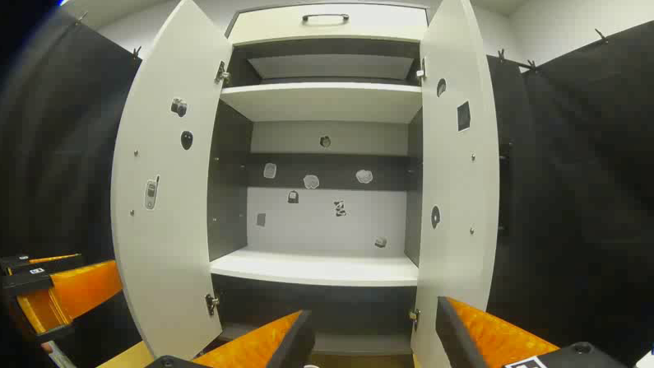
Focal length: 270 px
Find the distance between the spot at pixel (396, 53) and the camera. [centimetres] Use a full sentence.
The range from the camera to the spot at pixel (396, 53) is 63.4 centimetres.
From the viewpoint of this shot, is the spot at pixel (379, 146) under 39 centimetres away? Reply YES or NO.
NO.
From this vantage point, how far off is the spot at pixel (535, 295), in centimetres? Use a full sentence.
The distance from the camera to the spot at pixel (535, 295) is 83.7 centimetres.
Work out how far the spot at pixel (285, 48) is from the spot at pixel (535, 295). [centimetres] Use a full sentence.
In the real scene, the spot at pixel (285, 48) and the spot at pixel (535, 295) are separated by 152.3 centimetres, point to point.
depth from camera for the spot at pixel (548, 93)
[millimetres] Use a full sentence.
Measured from the camera, the spot at pixel (548, 93) is 913 millimetres away.
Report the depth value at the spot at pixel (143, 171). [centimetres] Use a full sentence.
Looking through the camera, the spot at pixel (143, 171) is about 33.0 centimetres away.
